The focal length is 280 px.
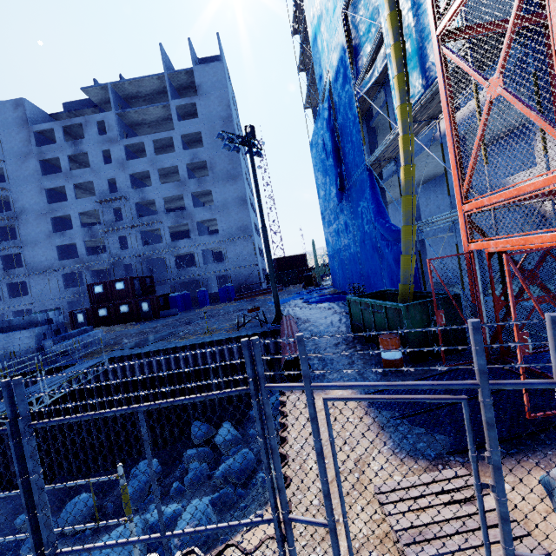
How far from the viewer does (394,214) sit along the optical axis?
25938mm

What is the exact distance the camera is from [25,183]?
38.7 m

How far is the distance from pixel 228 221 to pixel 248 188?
8.39 meters

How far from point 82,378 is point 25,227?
119 ft

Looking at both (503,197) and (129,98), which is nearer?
(503,197)

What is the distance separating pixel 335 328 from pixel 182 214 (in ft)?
106

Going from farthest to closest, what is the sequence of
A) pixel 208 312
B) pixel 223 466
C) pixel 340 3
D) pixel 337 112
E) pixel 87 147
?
pixel 87 147 > pixel 208 312 > pixel 337 112 > pixel 340 3 > pixel 223 466

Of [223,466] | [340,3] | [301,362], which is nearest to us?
[301,362]

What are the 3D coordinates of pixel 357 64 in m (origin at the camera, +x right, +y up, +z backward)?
(4.19, 11.25, -14.66)

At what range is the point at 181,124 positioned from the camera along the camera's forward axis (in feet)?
126

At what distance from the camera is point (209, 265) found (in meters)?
38.9

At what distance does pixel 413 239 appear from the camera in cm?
934

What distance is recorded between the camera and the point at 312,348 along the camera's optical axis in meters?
10.7

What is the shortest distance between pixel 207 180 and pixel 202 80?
44.4ft

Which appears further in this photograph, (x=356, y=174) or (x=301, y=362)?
(x=356, y=174)

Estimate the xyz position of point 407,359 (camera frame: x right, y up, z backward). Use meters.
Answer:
(3.80, -2.39, -8.18)

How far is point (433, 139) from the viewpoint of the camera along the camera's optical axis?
40.0ft

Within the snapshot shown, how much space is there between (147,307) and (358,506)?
104ft

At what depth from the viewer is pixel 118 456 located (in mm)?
15500

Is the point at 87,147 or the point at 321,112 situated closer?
the point at 321,112

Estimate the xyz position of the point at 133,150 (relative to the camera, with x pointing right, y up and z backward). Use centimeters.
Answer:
(-2154, 1896, -4141)

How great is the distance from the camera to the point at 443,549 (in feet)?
8.65

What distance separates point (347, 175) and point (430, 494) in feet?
60.0
